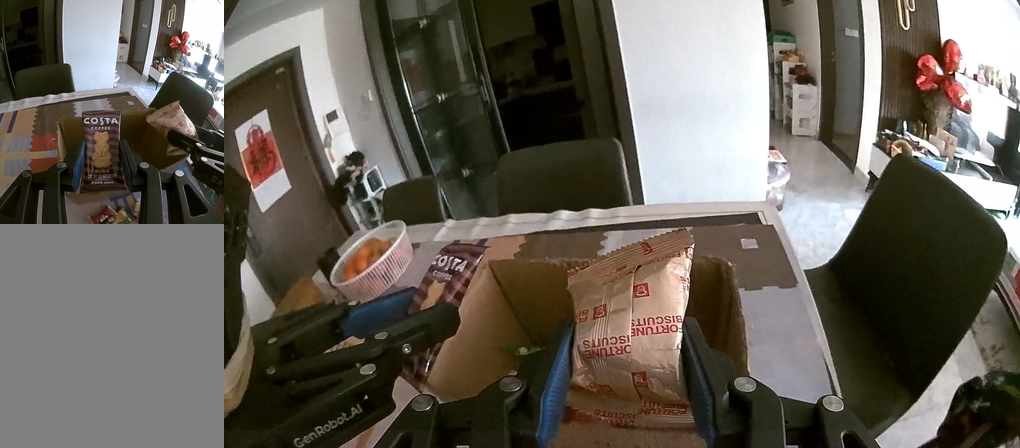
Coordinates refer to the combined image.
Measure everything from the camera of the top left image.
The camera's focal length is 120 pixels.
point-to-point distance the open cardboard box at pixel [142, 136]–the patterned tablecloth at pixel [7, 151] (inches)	17.8
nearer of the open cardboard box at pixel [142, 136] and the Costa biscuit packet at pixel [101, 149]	Costa biscuit packet
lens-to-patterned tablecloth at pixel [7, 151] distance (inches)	10.4
